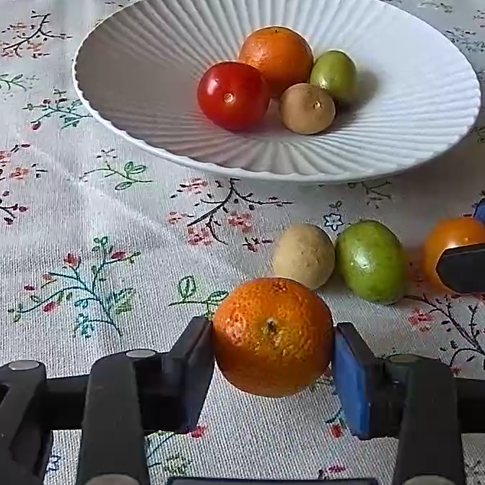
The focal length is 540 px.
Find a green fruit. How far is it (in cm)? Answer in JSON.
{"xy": [369, 260], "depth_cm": 19.9}
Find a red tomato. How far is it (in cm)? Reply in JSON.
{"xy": [232, 96], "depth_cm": 25.6}
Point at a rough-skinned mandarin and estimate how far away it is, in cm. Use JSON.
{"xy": [272, 338], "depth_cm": 14.0}
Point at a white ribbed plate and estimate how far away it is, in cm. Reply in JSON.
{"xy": [159, 47], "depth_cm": 29.8}
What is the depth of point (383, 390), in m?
0.105
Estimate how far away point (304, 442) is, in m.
0.165
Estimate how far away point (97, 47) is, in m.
0.269
